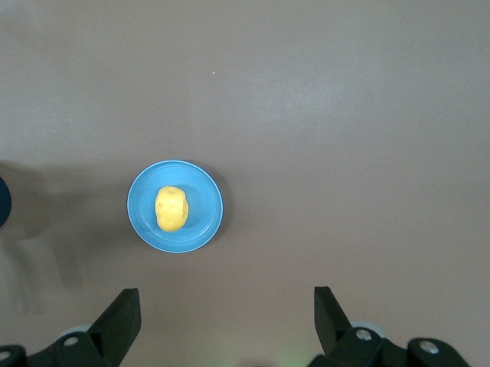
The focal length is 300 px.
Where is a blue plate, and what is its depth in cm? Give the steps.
Position in the image: (182, 175)
Endpoints: (127, 206), (222, 206)
Span in the image = 222 − 127 = 95 px
True span ≈ 19.8 cm
Depth = focal length × true span / span in the image = 300 × 19.8 / 95 = 62.5 cm
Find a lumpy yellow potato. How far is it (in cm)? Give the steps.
Position in the image: (171, 202)
Endpoints: (171, 186), (171, 231)
Span in the image = 231 − 186 = 45 px
True span ≈ 8.9 cm
Depth = focal length × true span / span in the image = 300 × 8.9 / 45 = 59.3 cm
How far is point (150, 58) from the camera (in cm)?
58.2
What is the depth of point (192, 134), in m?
0.609
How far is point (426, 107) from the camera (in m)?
0.596
